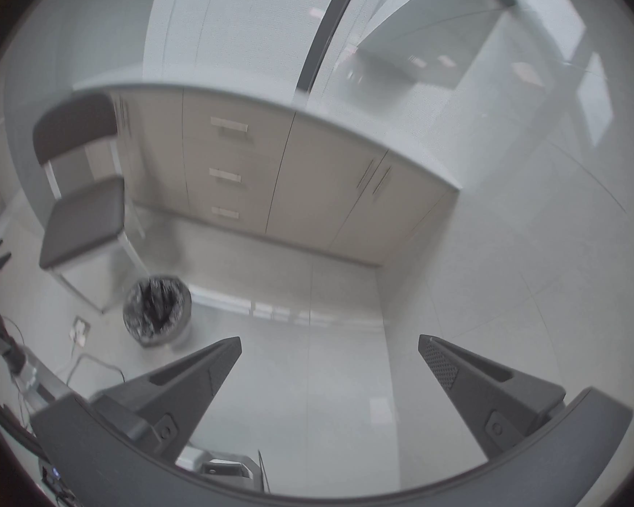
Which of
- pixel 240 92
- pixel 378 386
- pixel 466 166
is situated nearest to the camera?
pixel 240 92

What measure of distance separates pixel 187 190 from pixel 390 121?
1252mm

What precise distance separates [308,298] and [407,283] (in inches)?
22.05

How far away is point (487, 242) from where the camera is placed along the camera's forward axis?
1.832 feet

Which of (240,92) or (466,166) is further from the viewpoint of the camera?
(466,166)

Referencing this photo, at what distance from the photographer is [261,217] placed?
95.3 centimetres

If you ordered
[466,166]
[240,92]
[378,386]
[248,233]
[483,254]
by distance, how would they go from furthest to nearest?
[248,233], [378,386], [466,166], [483,254], [240,92]

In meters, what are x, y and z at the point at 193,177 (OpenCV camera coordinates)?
(-0.590, -0.354, 0.762)

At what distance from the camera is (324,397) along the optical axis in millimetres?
748

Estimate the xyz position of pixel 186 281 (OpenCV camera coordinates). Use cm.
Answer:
(-66.6, 14.5, 85.1)

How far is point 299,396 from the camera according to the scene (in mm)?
720

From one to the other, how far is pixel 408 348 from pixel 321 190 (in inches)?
35.16

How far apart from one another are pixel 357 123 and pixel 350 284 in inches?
35.75

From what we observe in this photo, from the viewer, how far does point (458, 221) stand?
713mm

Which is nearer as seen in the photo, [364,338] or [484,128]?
[484,128]

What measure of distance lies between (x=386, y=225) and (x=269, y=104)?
76.9 cm

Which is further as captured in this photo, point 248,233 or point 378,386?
point 248,233

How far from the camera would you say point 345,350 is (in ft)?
3.026

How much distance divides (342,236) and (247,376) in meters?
0.834

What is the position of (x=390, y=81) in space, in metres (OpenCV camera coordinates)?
(0.416, -0.990, 0.782)

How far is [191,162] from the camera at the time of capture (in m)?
0.699

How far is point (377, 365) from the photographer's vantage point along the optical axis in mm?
917

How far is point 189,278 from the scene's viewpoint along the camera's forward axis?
0.864 meters
